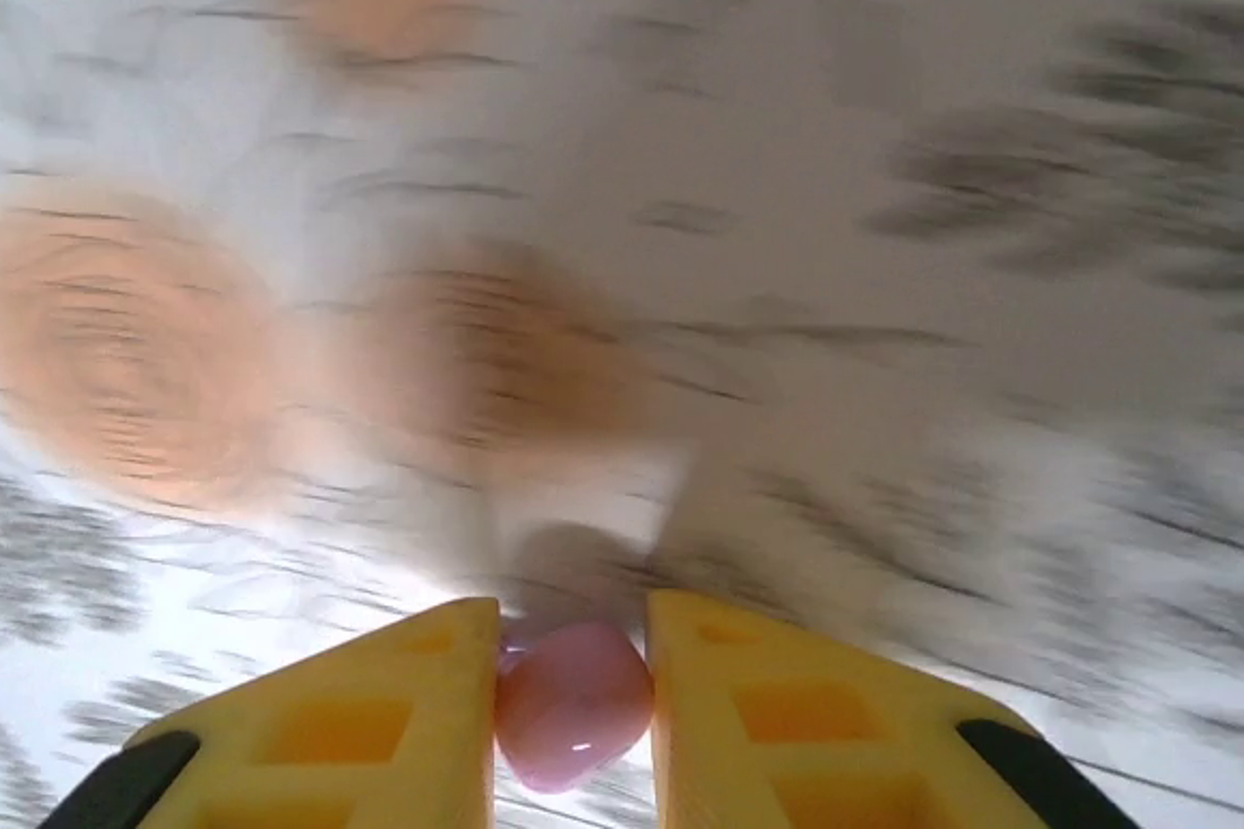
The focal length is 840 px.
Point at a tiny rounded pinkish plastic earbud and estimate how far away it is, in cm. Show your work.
Position in the image: (572, 701)
Opposite edges: (501, 749), (639, 658)
Size in pixels = sqrt((639 - 501)^2 + (749 - 658)^2) = 165 px
Physical size ≈ 1.8 cm
Depth = focal length * physical size / size in pixels = 840 * 1.8 / 165 = 9.2 cm
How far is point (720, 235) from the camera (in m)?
0.073
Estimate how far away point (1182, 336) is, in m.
0.068
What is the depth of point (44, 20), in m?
0.077
